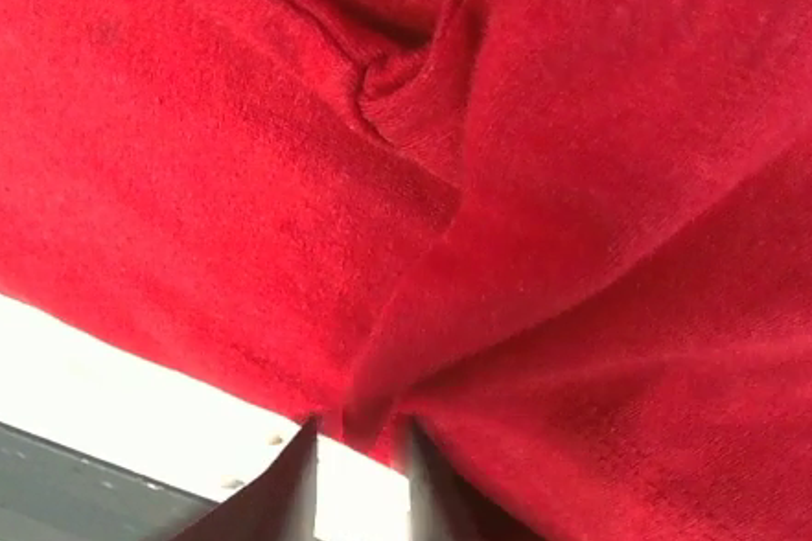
What's the depth to the maroon cloth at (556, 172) in m? Round it. -> 0.09 m
State whether the maroon cloth appears left or right of the gripper. -> right
